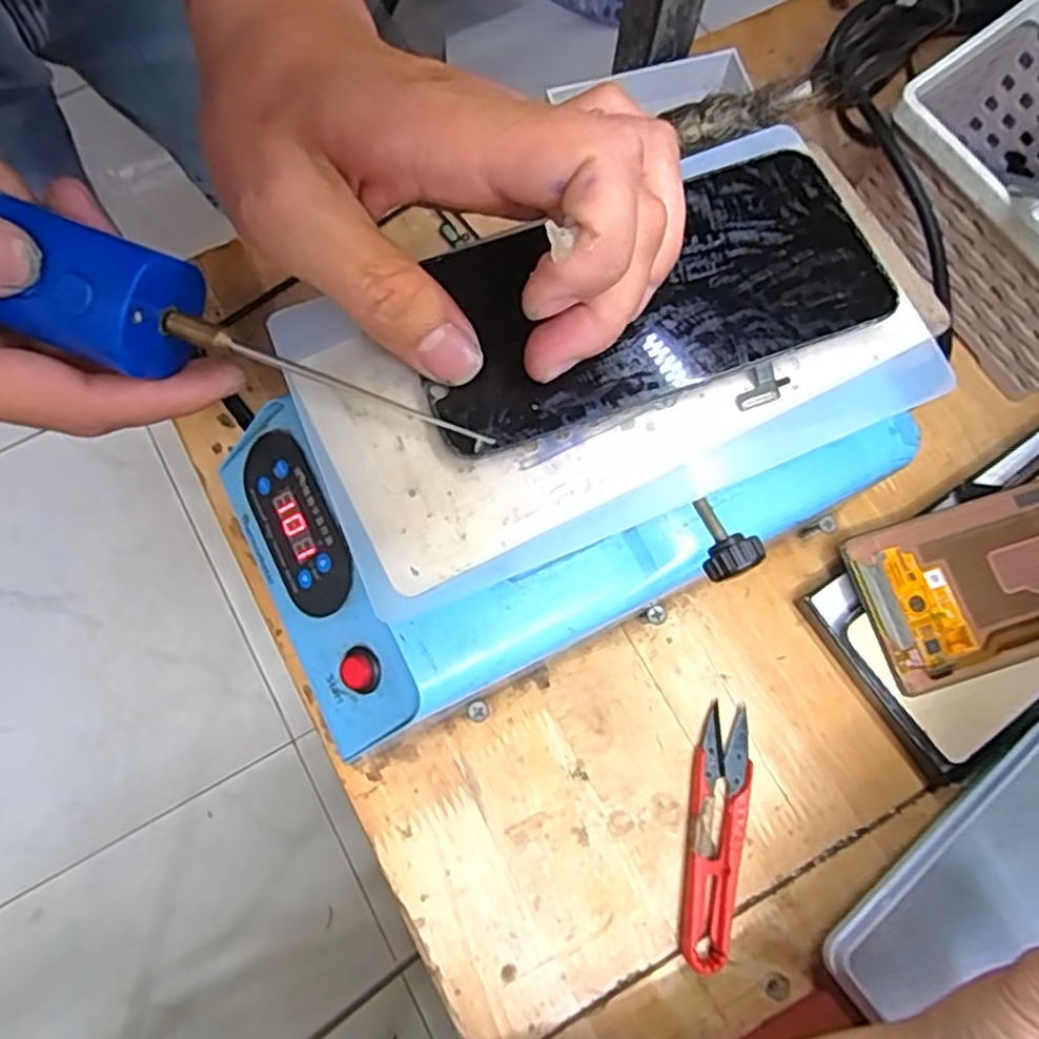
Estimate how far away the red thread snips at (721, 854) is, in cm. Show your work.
Endpoints: (737, 707), (711, 975)
Physical size: about 11.2 cm
Apparent size = sqrt((737 - 711)^2 + (975 - 707)^2) = 269 px
Focal length: about 730 px
Distance = focal length * physical size / apparent size = 730 * 11.2 / 269 = 30.4 cm
